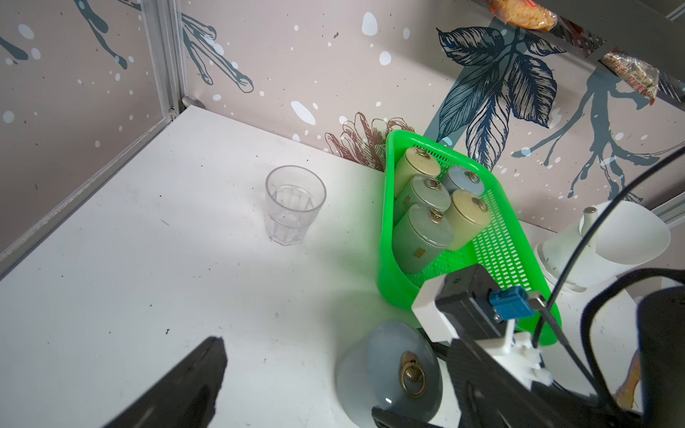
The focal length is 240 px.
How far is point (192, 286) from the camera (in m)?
0.292
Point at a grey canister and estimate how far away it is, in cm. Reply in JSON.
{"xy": [389, 376], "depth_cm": 21.3}
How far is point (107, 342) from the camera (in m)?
0.236
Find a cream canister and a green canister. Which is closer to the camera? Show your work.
Cream canister: pixel (467, 216), depth ~ 41.8 cm
Green canister: pixel (422, 234), depth ~ 34.8 cm
Comparison: 34.8 < 41.8
Answer: green canister
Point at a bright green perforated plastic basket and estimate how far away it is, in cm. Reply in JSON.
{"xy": [500, 247], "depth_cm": 43.4}
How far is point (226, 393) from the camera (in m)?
0.242
